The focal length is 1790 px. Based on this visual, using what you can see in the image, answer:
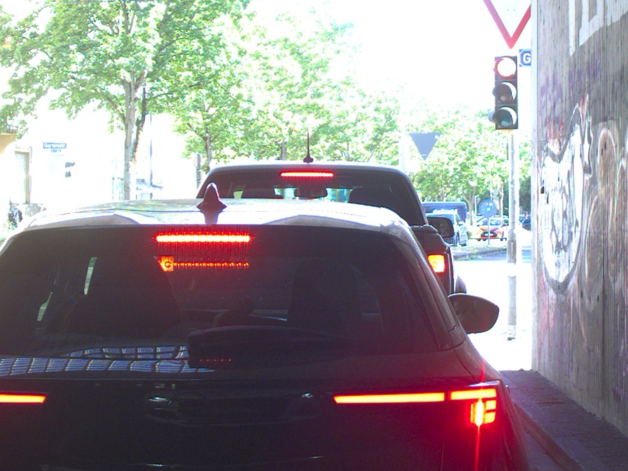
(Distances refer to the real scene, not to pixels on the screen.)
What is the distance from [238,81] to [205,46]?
9.36 feet

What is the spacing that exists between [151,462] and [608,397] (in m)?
8.29

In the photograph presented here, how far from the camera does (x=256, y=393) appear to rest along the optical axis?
4.29 metres

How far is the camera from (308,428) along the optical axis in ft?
13.8

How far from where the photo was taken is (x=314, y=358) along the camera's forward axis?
4362 millimetres

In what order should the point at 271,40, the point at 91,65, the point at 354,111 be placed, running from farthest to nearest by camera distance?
the point at 354,111 → the point at 271,40 → the point at 91,65

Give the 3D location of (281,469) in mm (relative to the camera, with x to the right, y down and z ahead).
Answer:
(-77, 541, 4163)

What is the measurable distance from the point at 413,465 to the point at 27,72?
207 feet

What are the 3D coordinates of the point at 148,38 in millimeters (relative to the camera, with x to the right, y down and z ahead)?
(-5145, -6091, 55674)

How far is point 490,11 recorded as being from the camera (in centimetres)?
1961

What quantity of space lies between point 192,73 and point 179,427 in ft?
185

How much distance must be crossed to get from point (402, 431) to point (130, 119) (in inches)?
2535

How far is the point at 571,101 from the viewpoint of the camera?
47.2 feet

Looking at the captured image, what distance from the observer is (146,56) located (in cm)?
5403

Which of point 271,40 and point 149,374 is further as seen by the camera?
point 271,40

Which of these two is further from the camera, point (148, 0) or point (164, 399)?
point (148, 0)

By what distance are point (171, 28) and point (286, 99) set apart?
13.1 meters

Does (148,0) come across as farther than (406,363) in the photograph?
Yes

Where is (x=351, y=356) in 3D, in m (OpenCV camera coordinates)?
(0.09, 0.30, 4.50)

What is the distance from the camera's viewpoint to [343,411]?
4.26 m

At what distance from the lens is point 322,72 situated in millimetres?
79323

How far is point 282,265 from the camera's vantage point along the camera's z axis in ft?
15.5

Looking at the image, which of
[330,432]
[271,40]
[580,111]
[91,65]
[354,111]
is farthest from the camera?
[354,111]
